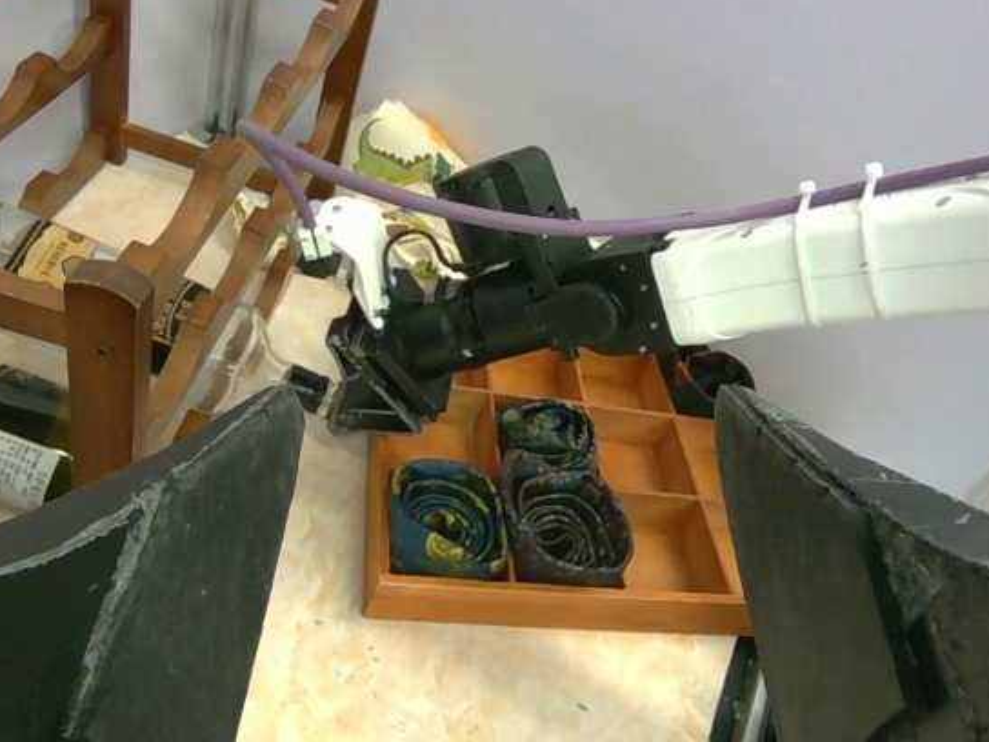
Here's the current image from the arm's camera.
Prompt: Horizontal position check: is the patterned cloth at 446,504 right or left of the wooden tray at 682,595 in the image?
Response: left

Prompt: Would the patterned cloth at 446,504 turn out too wide for fingers spreading to 1 inch? True or false?
Response: True.

